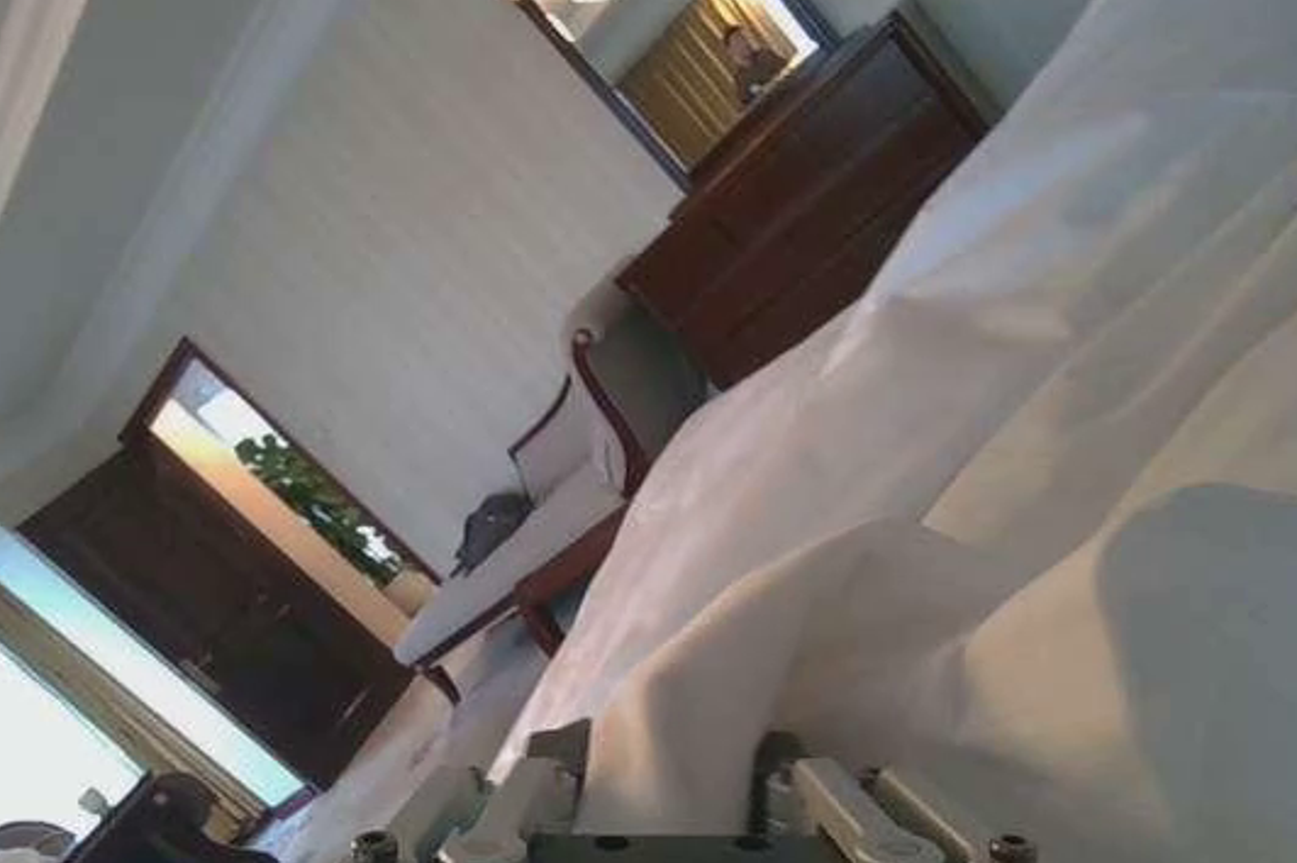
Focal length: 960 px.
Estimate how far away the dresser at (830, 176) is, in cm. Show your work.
Physical size ~ 108.3 cm
Endpoints: (676, 331), (950, 57)
Size in the image = sqrt((950 - 676)**2 + (331 - 57)**2) = 387 px
Distance = focal length * physical size / size in the image = 960 * 108.3 / 387 = 268.7 cm
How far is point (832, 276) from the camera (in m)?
2.808
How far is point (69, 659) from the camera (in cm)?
449.5
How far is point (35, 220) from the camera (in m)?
3.256
